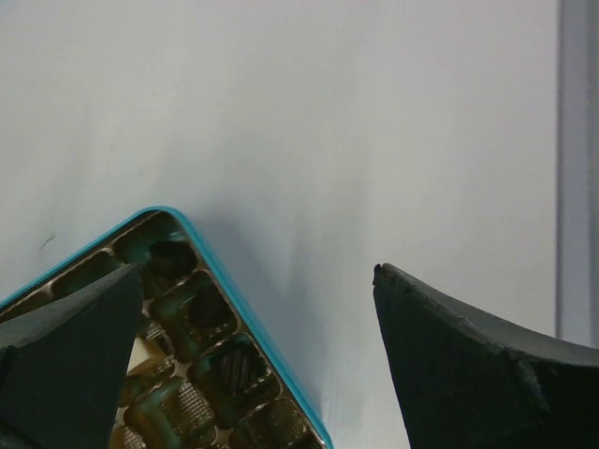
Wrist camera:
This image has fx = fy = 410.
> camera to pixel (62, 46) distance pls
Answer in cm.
around 30.9 centimeters
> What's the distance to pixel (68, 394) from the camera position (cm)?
around 8.7 centimeters
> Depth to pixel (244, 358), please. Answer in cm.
around 25.1 centimeters
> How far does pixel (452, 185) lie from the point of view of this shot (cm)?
around 30.9 centimeters
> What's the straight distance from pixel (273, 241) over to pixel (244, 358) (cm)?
around 8.4 centimeters
